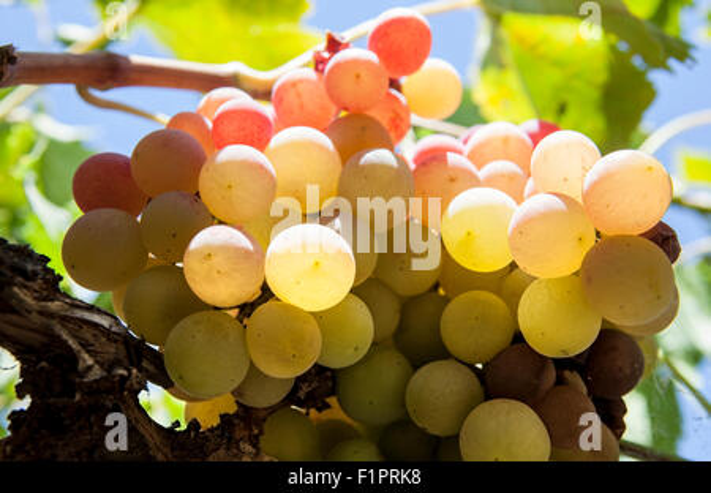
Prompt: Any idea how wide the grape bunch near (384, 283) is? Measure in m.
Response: 0.124

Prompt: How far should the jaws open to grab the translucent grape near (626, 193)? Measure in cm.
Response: 1.7

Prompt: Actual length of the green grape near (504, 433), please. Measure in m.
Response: 0.017

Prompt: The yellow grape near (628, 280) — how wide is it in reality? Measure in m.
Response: 0.018

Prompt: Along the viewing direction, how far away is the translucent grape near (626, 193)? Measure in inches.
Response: 8.5

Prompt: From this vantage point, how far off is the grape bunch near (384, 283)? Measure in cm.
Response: 24.5

